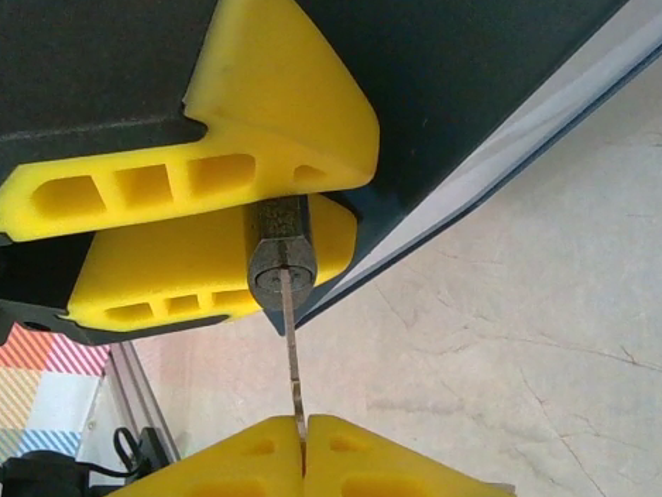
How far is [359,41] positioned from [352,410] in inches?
9.66

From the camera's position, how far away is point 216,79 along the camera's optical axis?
7.8 cm

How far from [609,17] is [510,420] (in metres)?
0.194

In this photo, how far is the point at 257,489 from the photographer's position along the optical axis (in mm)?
71

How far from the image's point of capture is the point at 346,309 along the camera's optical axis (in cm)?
34.0

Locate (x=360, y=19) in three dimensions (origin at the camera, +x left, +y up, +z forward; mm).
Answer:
(-6, 44, 105)

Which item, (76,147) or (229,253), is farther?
(229,253)

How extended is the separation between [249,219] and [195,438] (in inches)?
16.33

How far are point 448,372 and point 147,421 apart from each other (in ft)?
1.310

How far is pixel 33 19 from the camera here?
78 mm

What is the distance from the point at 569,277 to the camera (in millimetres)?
229

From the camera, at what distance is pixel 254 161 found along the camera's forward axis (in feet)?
0.284

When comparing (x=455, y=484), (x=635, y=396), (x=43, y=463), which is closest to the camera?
(x=455, y=484)

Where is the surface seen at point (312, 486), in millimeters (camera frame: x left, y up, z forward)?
(2, -29, 68)

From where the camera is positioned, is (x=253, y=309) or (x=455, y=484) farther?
(x=253, y=309)

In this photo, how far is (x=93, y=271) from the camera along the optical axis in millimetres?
112

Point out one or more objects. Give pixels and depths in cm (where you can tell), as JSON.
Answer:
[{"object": "padlock", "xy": [277, 250], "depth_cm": 9.5}, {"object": "marbled tabletop", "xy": [583, 362], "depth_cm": 21.7}, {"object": "dark blue tin", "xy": [484, 24], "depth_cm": 8.6}, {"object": "key", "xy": [291, 356]}]

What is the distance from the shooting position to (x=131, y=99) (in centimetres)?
7.5
